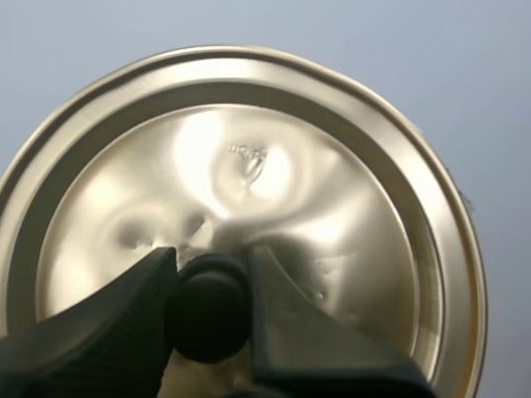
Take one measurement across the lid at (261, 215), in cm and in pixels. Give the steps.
Physical size ≈ 16.4 cm
Edges: (1, 181), (476, 244)
Apparent size = √((476 − 1)² + (244 − 181)²) = 479 px
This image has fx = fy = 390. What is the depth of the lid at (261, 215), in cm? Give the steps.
Distance = focal length × physical size / apparent size = 390 × 16.4 / 479 = 13.4 cm
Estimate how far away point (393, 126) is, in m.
0.13
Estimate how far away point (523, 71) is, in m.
0.30
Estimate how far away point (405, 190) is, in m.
0.14
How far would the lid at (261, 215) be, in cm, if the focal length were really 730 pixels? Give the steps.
Distance = focal length × physical size / apparent size = 730 × 16.4 / 479 = 25.0 cm
